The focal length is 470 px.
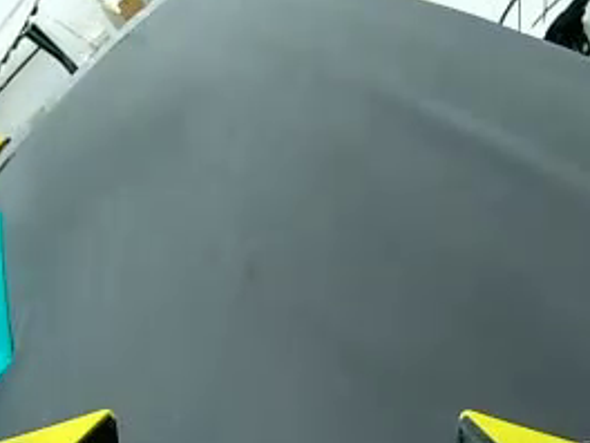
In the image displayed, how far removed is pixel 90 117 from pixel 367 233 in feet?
2.037

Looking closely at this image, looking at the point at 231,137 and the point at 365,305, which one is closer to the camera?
the point at 365,305

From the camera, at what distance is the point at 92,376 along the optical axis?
0.433 m

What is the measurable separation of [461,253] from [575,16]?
0.816 metres

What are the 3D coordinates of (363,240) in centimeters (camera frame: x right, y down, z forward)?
(5.4, 1.5, 37.3)

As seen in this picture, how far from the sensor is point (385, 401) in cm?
29.5

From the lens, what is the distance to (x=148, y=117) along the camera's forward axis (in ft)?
2.174

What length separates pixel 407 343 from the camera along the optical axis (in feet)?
1.017

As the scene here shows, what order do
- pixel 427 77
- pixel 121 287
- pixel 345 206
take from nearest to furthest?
pixel 345 206, pixel 427 77, pixel 121 287

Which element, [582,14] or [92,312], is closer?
[92,312]

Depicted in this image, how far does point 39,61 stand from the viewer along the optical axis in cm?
286.0

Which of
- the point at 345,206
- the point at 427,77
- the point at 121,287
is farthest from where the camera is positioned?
the point at 121,287

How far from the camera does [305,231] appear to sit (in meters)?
0.406

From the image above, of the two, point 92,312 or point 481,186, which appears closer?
point 481,186

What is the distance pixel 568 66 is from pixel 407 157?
0.597ft

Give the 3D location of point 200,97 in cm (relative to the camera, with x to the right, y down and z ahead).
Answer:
(-12.9, -17.0, 62.1)

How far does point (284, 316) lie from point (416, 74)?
0.270 meters

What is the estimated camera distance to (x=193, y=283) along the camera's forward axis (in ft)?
1.433

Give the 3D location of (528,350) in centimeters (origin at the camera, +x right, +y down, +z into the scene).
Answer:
(15.0, 8.1, 26.8)

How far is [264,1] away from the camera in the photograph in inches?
27.69

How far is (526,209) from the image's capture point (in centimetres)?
32.0

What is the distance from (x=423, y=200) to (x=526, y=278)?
0.352 feet

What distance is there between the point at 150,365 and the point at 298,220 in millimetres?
190
